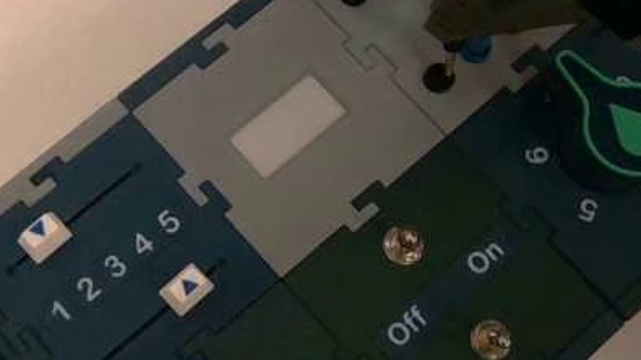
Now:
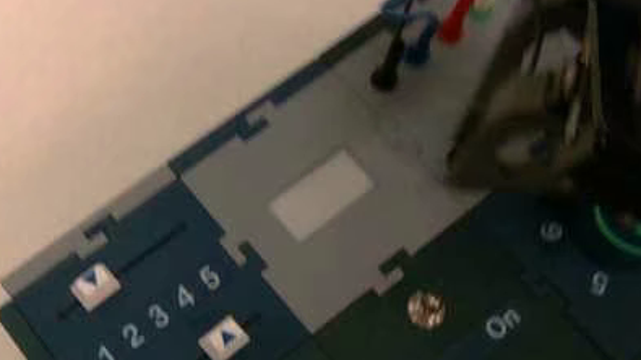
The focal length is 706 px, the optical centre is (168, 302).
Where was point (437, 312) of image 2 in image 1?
[415, 248]
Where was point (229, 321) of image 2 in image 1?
[191, 269]
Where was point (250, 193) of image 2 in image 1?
[210, 127]
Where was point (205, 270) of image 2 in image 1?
[163, 214]
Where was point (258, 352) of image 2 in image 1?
[224, 300]
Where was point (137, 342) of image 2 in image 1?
[92, 296]
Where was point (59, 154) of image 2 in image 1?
[7, 92]
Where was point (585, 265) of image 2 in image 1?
[572, 190]
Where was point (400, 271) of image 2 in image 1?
[374, 206]
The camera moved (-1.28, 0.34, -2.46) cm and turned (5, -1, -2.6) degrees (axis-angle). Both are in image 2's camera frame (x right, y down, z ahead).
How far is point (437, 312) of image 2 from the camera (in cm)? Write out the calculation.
Same point in image 1: (415, 248)
Lens distortion: small
With the camera's turn undone = (415, 248) rotated by (-5, 1, 2.6) degrees = (429, 321)
Disparity in y = 321 - 312 = 9 px, too small to triangulate
Estimated depth: about 32.3 cm
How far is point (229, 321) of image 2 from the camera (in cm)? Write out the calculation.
Same point in image 1: (191, 269)
Lens distortion: small
With the camera's turn undone = (191, 269) rotated by (-5, 1, 2.6) degrees = (203, 332)
Disparity in x = 203 - 229 = -26 px
Pixels from centre = 203 - 168 = 35 px
Depth = (focal length * move right - pixels from centre * move ahead) / disparity = (706 * (-1.28) - 35 * (-2.46)) / (-26) = (-903.68 - (-86.1)) / (-26) = -817.58 / (-26) = 31.4 cm
